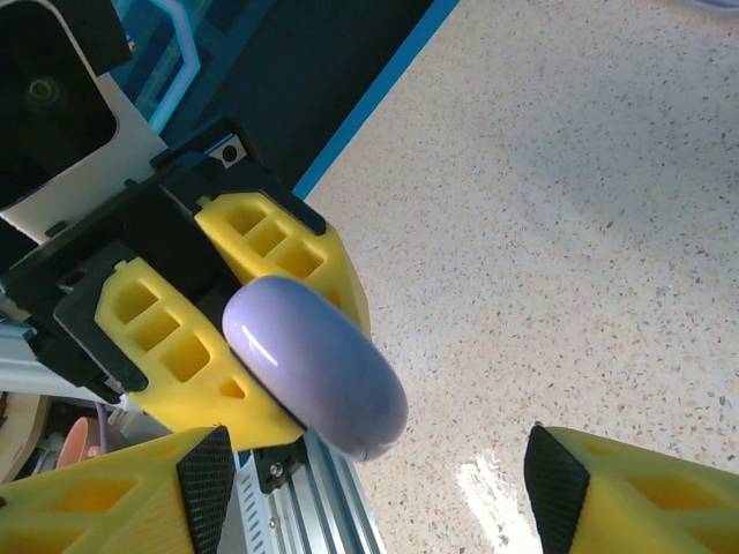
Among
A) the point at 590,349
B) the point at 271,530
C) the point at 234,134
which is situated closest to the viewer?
the point at 234,134

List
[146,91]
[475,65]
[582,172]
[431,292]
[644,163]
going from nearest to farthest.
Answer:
[644,163] < [582,172] < [431,292] < [475,65] < [146,91]

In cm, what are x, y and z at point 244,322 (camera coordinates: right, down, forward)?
(-2.7, 0.9, 9.5)

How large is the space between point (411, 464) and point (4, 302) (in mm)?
311

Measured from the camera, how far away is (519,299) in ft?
1.175

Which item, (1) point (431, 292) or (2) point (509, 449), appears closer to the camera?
(2) point (509, 449)

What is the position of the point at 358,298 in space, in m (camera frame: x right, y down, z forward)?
(-0.004, 0.005, 0.128)

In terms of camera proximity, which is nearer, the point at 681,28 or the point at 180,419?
the point at 180,419

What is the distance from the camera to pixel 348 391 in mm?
88

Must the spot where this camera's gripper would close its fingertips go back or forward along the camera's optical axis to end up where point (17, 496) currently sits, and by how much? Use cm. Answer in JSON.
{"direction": "back", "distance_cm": 3.0}

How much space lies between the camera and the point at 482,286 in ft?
1.274

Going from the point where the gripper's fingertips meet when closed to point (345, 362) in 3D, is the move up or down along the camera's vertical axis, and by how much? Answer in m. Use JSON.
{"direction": "up", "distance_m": 0.019}

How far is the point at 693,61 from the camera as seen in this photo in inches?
12.97

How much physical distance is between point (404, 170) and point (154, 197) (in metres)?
0.413

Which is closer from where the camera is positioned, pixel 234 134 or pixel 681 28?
pixel 234 134

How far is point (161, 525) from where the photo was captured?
0.065 meters

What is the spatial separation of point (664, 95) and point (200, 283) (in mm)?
360

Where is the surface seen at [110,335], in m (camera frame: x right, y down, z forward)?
(-0.065, 0.013, 0.113)

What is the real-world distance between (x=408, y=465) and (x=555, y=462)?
319mm

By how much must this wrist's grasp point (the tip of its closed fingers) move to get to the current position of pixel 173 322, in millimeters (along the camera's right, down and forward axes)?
(-52, -24, 23)

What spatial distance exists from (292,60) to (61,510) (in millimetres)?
661

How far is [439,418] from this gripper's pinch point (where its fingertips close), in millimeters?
292

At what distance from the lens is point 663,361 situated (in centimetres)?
27.2

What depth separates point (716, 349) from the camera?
0.256m

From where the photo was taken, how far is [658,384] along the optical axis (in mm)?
270

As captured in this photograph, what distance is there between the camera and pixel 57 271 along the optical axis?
0.428ft
